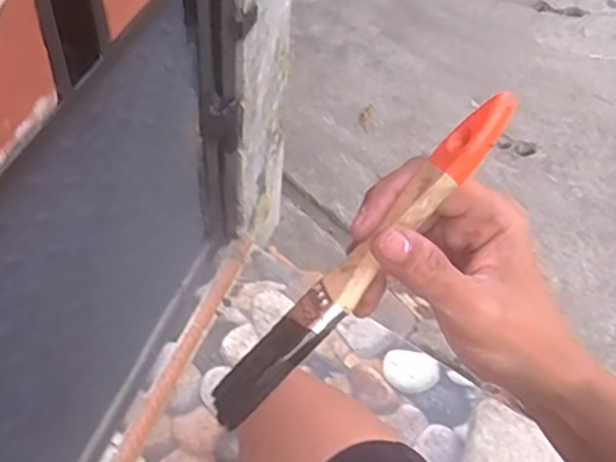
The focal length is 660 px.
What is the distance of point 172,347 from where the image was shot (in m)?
0.844

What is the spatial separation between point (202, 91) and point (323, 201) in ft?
2.111

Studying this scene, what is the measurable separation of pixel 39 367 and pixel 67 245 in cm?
10.5

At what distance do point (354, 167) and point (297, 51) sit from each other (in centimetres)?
41.2

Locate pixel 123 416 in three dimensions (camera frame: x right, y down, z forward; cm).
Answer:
(-21.9, 22.0, 77.1)

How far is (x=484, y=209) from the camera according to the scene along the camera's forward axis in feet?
0.920

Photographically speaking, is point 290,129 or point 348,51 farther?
point 348,51

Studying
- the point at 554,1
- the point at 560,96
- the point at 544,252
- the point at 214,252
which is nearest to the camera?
the point at 214,252

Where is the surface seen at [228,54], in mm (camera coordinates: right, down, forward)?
(-87, -194, 716)

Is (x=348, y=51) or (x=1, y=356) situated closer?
(x=1, y=356)

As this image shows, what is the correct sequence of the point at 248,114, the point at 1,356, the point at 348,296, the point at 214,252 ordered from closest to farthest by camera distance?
the point at 348,296
the point at 1,356
the point at 248,114
the point at 214,252

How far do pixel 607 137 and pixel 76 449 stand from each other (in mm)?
1293

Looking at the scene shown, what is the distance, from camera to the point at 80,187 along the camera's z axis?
535mm

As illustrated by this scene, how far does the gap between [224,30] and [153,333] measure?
1.220 ft

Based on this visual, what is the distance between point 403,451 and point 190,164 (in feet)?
1.275

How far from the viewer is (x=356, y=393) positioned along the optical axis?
0.922 m

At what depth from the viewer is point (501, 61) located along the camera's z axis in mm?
1667

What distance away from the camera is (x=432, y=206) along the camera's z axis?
25.6 cm

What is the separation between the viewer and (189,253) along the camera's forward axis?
33.50 inches

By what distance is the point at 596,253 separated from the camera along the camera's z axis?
4.162 feet

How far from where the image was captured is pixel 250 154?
90.5cm

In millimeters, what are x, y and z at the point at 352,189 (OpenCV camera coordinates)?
(89, -83, 1333)

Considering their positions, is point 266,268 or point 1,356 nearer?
point 1,356
